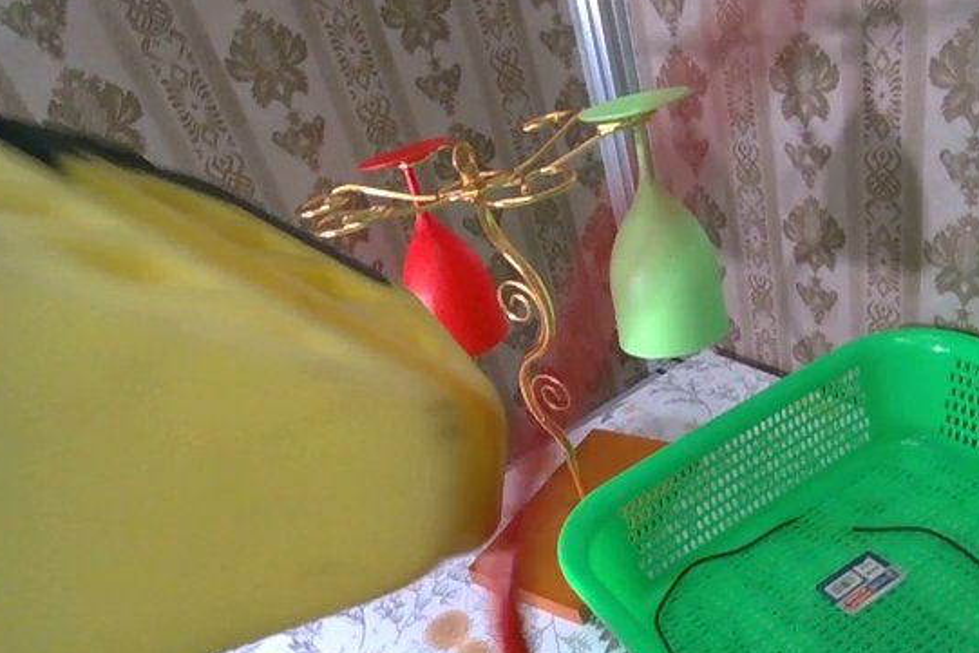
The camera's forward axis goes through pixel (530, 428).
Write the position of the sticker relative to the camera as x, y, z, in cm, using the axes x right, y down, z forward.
(24.5, 10.8, 50.7)
